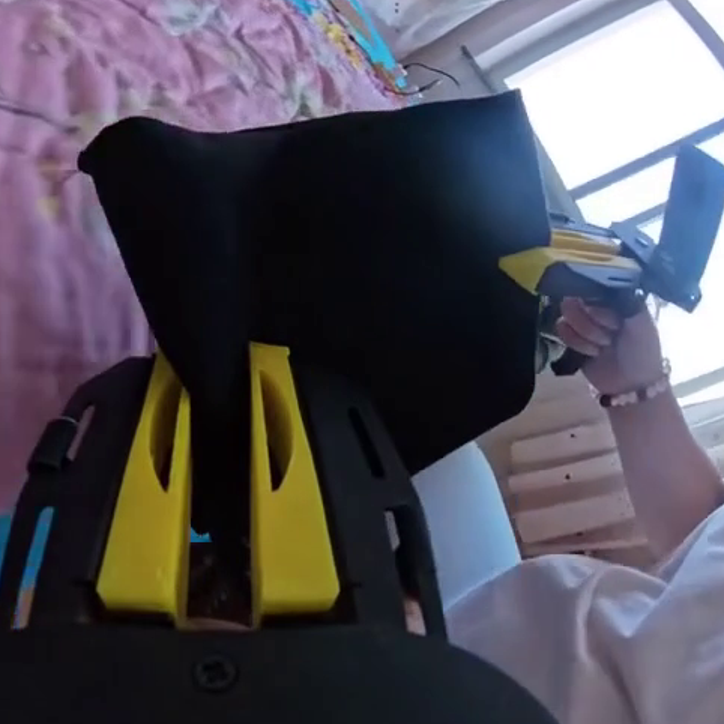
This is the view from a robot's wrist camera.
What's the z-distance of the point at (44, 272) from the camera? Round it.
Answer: 0.2 m.
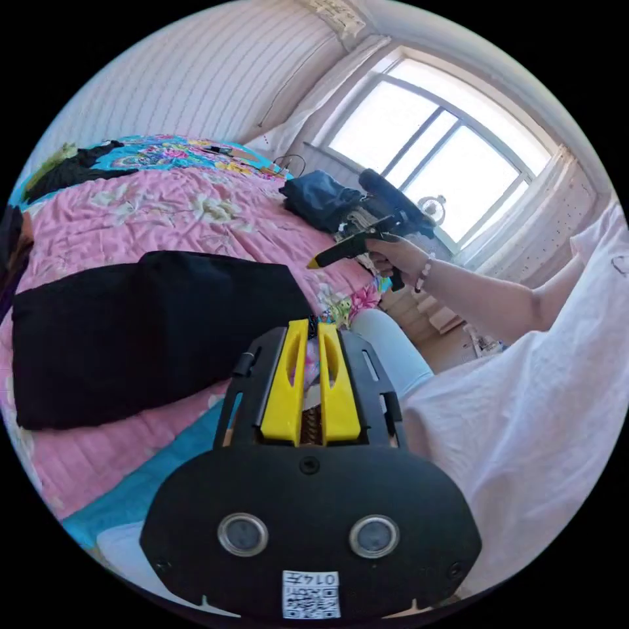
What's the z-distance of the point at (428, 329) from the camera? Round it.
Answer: 2.2 m.
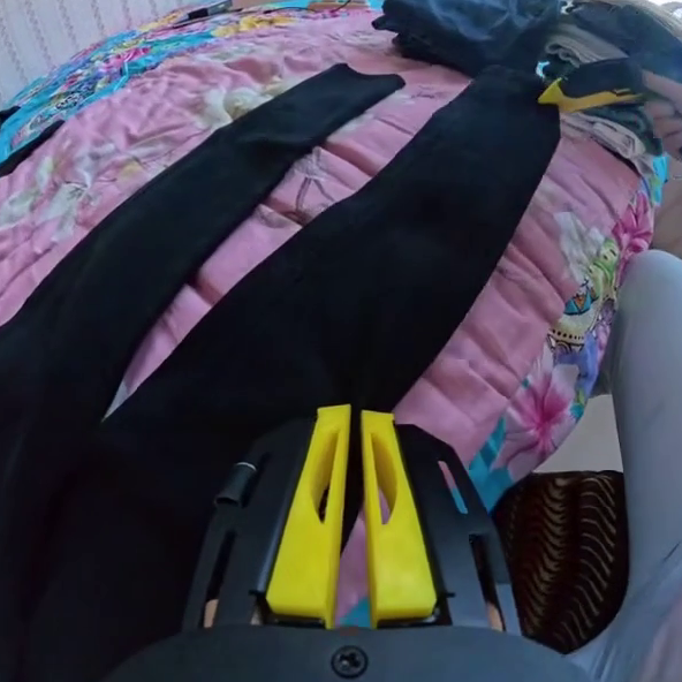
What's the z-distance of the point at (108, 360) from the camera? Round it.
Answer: 0.3 m.
